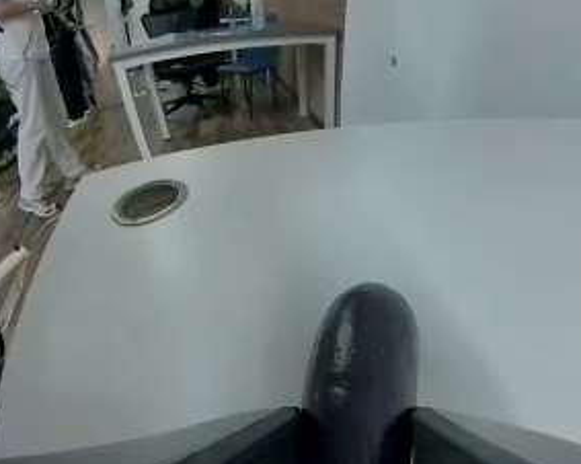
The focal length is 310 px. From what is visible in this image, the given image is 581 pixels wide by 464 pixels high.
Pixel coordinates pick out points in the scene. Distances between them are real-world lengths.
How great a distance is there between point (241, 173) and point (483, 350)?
251mm

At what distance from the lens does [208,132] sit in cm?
273.4

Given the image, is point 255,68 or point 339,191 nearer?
point 339,191

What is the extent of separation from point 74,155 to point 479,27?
136.03 inches

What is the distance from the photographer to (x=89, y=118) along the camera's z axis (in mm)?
3792

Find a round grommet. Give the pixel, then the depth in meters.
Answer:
[150, 200], 0.278 meters

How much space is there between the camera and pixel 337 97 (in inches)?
78.69

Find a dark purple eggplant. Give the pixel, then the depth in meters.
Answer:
(362, 372), 0.104 meters

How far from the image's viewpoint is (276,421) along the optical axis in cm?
9.4

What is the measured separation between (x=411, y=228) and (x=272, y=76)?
3.813 meters

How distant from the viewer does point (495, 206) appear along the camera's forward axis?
0.767 ft

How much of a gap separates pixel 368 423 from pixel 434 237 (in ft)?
0.506

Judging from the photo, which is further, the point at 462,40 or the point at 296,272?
the point at 462,40

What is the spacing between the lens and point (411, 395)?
0.101m

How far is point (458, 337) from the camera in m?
0.145

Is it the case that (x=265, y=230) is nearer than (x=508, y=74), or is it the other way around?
(x=265, y=230)

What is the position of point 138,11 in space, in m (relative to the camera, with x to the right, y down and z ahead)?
(-2.132, -2.939, 3.666)

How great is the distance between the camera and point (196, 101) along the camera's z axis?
3.178 meters

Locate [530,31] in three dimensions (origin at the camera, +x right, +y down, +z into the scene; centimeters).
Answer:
(52.5, -48.4, 51.8)

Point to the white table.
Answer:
(516,249)
